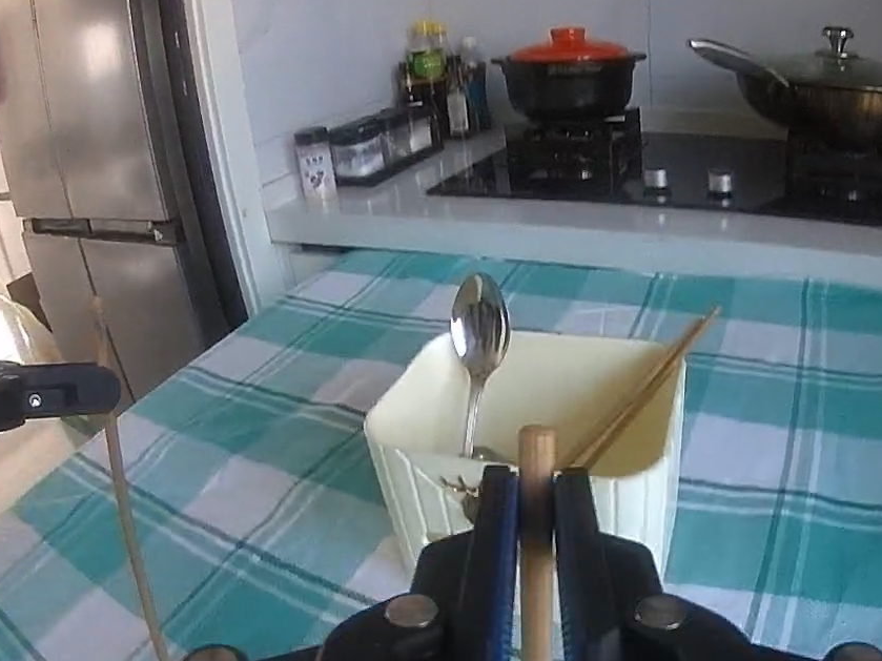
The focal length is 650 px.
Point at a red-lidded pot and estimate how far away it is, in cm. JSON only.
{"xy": [573, 76], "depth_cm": 92.5}
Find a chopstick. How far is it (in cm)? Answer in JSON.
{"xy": [591, 440], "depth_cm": 36.9}
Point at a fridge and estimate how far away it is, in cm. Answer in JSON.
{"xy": [88, 76], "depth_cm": 92.3}
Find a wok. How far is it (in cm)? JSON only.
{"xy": [847, 99], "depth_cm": 73.0}
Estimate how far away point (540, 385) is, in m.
0.419
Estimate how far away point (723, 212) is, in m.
0.778
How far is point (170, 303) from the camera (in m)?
1.079
